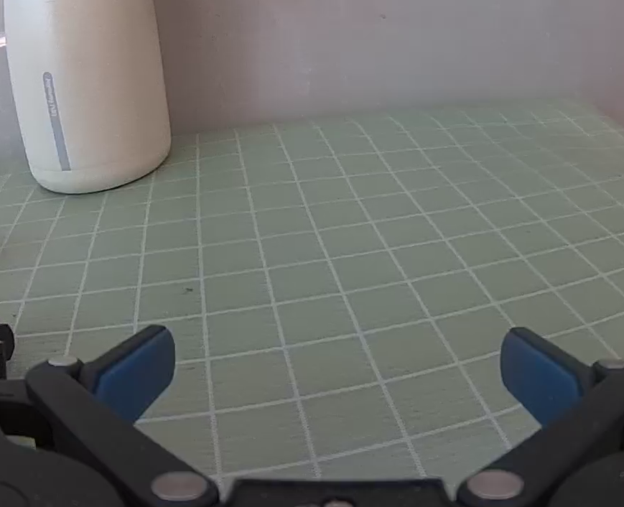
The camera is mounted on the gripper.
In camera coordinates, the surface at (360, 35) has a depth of 47.3 centimeters.
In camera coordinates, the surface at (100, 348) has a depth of 24.2 centimeters.
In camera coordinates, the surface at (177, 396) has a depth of 21.7 centimeters.
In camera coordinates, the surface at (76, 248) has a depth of 31.6 centimeters.
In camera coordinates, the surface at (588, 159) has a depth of 39.7 centimeters.
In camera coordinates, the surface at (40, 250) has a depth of 31.7 centimeters.
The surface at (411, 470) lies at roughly 18.0 centimeters from the camera.
